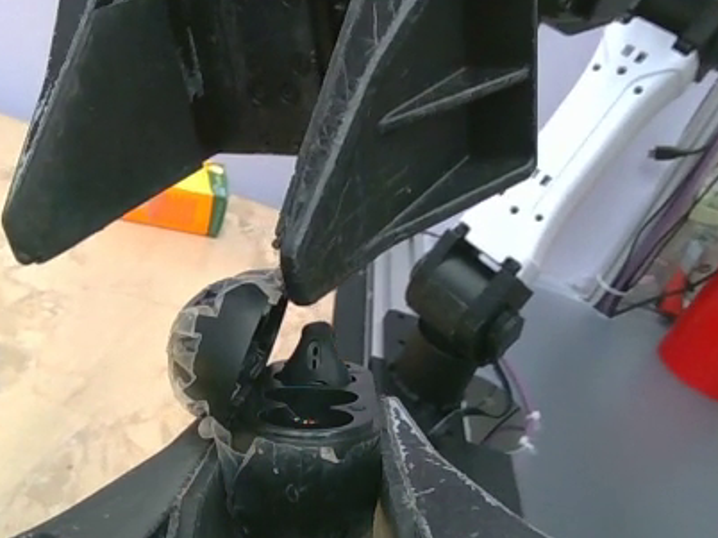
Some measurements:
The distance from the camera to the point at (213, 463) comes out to 9.9 cm.
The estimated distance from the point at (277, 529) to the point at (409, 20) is 9.1 cm.
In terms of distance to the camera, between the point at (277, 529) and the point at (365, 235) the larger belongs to the point at (365, 235).
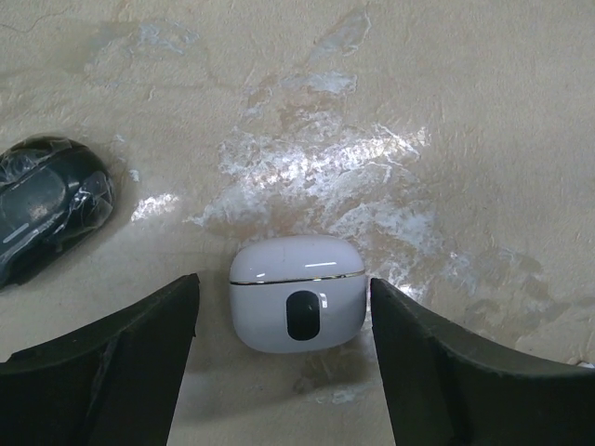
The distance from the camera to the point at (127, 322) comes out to 9.1 cm.
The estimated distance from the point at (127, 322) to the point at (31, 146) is 8.0 cm.
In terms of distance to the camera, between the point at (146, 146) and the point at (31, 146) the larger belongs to the point at (146, 146).
